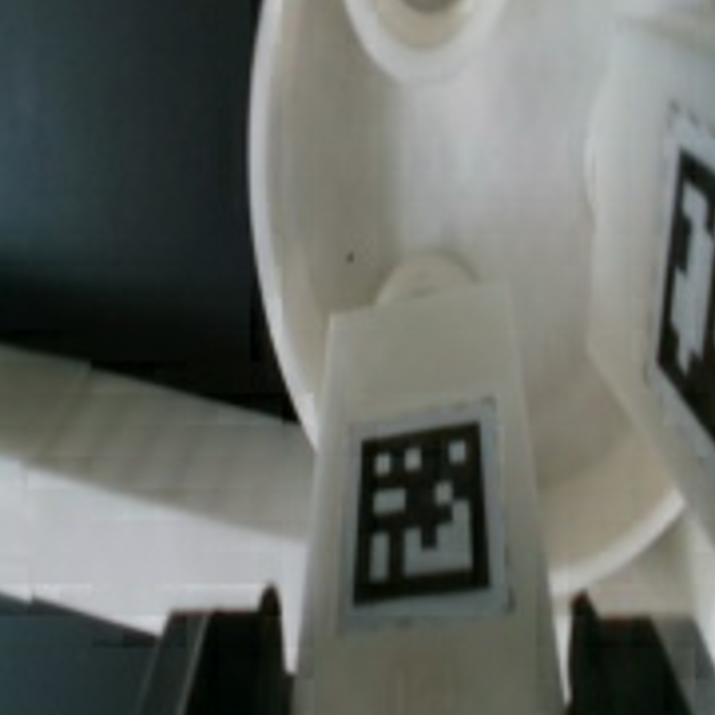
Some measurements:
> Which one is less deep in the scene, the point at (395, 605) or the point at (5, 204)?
The point at (395, 605) is nearer the lens.
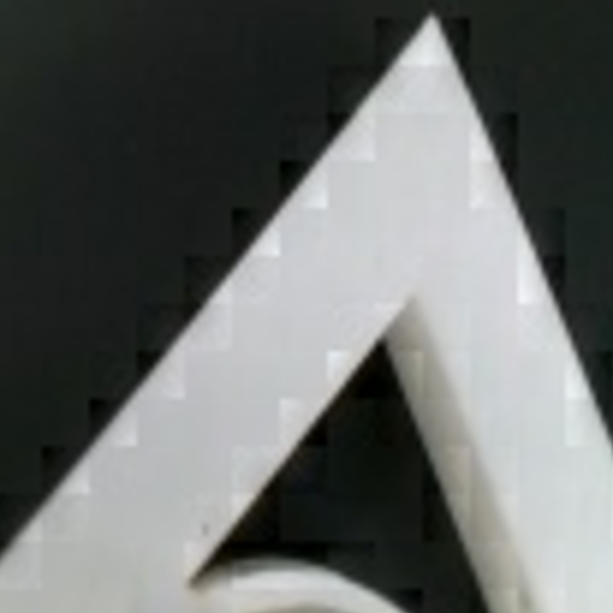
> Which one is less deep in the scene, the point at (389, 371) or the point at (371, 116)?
The point at (371, 116) is nearer the lens.
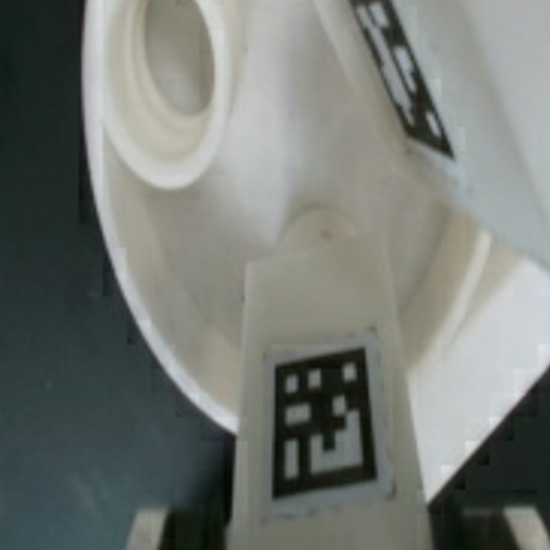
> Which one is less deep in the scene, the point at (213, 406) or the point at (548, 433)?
The point at (213, 406) is nearer the lens.
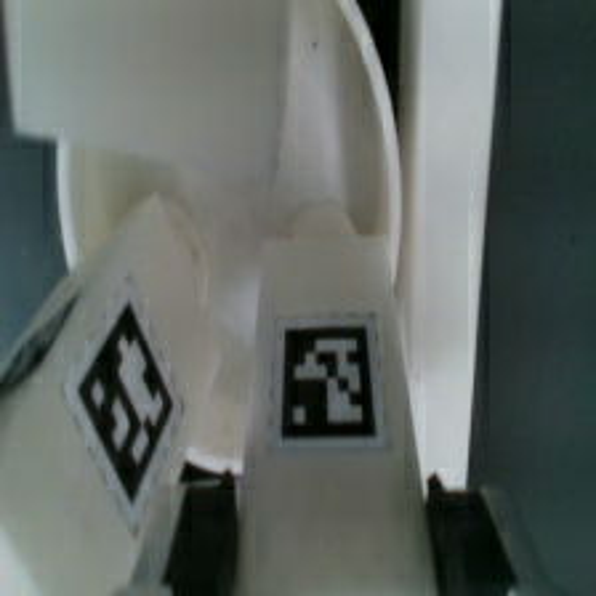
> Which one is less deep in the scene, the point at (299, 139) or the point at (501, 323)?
The point at (299, 139) is nearer the lens.
